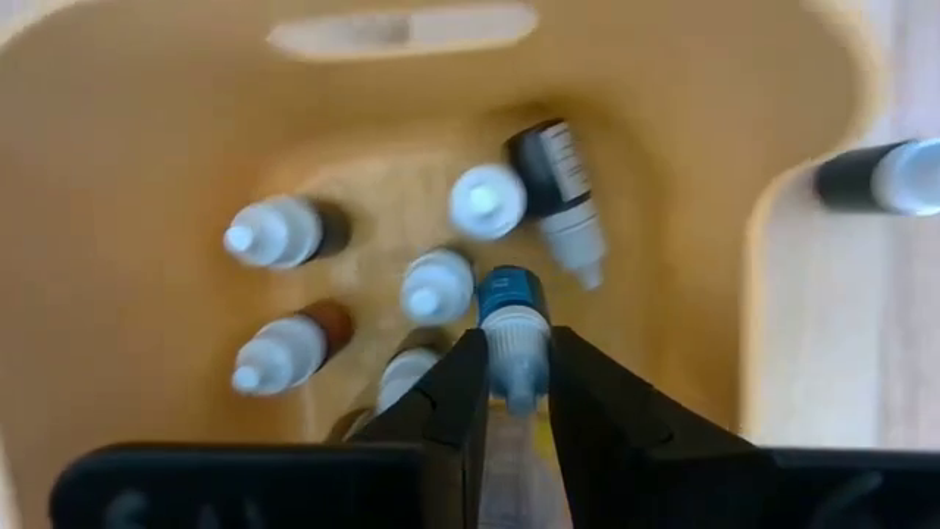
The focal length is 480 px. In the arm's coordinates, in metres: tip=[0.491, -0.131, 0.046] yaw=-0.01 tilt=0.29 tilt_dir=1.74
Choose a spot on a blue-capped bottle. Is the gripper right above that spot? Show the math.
Blue-capped bottle: at (514, 313)
Where the gripper would land: (518, 352)
Gap right in the image ≈ 0.000 m
Gap up in the image ≈ 0.010 m
Image right, in the arm's axes = (cos(yaw), sin(yaw)) = (cos(-0.01), sin(-0.01)) = (1.000, -0.010)
Image up, in the arm's axes = (-sin(yaw), cos(yaw)) = (0.010, 1.000)
Move = gap right · image right + gap up · image up = 0.000 · (1.000, -0.010) + 0.010 · (0.010, 1.000) = (0.000, 0.010) m
Target = tip + move = (0.491, -0.131) + (0.000, 0.010) = (0.491, -0.121) m
Distance to move = √(0.000² + 0.010²) = 0.010 m
Lined up (within 0.02 m)? 0.010 < 0.02, so yes
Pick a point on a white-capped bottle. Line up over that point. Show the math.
White-capped bottle: at (435, 300)
Where the gripper would land: (518, 352)
Gap right in the image ≈ -0.019 m
Gap up in the image ≈ 0.012 m
Image right, in the arm's axes = (cos(yaw), sin(yaw)) = (cos(-0.01), sin(-0.01)) = (1.000, -0.010)
Image up, in the arm's axes = (-sin(yaw), cos(yaw)) = (0.010, 1.000)
Move = gap right · image right + gap up · image up = -0.019 · (1.000, -0.010) + 0.012 · (0.010, 1.000) = (-0.019, 0.012) m
Target = tip + move = (0.491, -0.131) + (-0.019, 0.012) = (0.472, -0.119) m
Distance to move = √((-0.019)² + 0.012²) = 0.022 m
Lined up before the move (within 0.02 m)? 0.022 ≥ 0.02, so no
